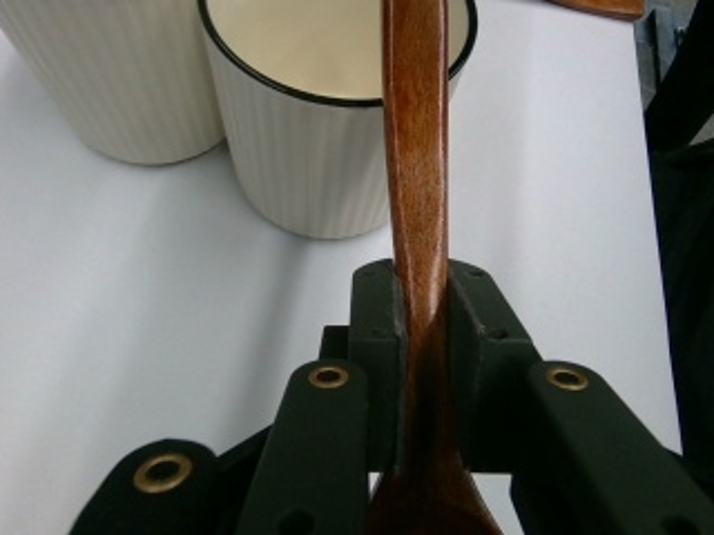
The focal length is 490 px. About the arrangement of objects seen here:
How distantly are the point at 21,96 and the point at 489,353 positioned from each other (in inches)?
10.36

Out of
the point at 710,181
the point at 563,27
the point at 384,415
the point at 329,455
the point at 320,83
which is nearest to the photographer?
the point at 329,455

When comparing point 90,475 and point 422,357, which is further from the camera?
point 90,475

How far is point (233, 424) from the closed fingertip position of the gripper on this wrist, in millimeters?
115

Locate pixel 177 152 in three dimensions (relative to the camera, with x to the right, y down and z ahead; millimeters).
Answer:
(-81, -52, 223)

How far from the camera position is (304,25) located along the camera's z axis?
0.674ft

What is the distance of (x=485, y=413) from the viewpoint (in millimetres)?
78

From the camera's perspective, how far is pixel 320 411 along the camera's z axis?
0.065 metres

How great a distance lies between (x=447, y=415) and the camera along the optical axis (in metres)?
0.089

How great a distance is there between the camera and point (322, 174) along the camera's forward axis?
0.170 metres

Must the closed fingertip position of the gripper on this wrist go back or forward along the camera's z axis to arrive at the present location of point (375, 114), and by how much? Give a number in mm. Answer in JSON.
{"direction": "forward", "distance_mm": 28}

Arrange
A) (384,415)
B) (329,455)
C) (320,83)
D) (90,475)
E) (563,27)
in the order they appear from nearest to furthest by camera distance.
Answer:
(329,455)
(384,415)
(90,475)
(320,83)
(563,27)

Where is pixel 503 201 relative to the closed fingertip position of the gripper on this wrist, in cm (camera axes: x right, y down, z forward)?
(6.1, -4.1, 13.3)

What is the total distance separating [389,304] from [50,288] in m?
0.176

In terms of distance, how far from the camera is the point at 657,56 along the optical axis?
1350mm

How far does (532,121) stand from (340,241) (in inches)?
5.30

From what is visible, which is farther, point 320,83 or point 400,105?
point 320,83

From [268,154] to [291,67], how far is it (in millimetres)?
76

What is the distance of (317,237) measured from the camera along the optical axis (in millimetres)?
220

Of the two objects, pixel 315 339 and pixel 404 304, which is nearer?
pixel 404 304

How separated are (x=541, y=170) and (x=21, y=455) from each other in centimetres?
26.4

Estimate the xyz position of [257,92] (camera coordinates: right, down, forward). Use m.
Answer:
(-0.029, -0.051, 0.142)

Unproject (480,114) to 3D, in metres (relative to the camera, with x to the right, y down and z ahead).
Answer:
(0.069, -0.085, 0.267)

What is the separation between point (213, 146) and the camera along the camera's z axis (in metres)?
0.233

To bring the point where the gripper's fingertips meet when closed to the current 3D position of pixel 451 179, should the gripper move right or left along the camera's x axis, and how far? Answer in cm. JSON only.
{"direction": "right", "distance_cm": 3.5}

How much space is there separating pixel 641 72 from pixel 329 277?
1.482 meters

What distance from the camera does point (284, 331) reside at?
0.208 m
